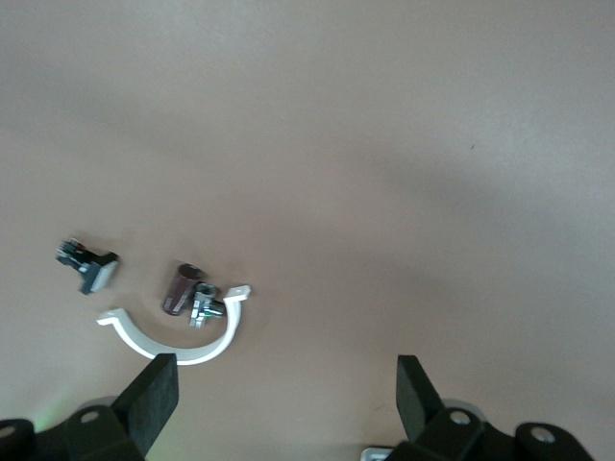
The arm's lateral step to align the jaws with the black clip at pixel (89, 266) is 25.1 centimeters to the left.
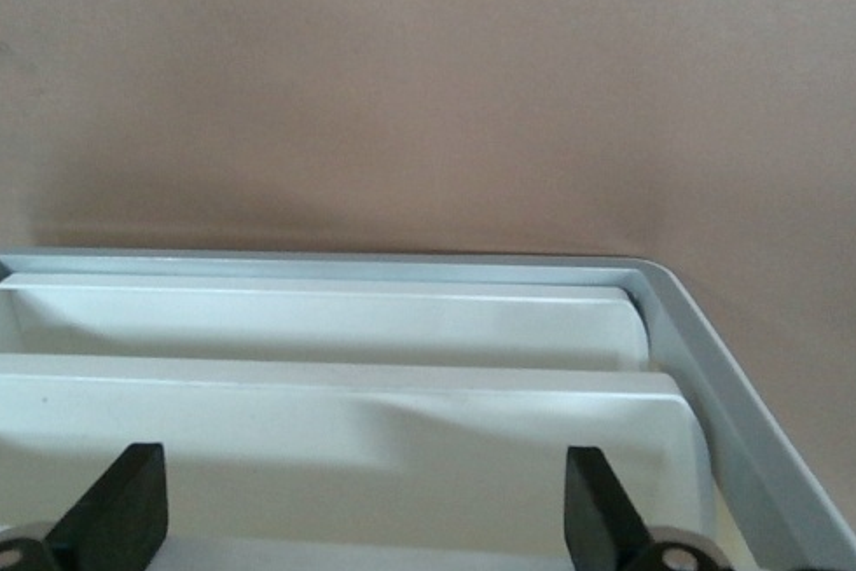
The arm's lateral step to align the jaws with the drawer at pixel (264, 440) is 3.3 centimeters to the left.
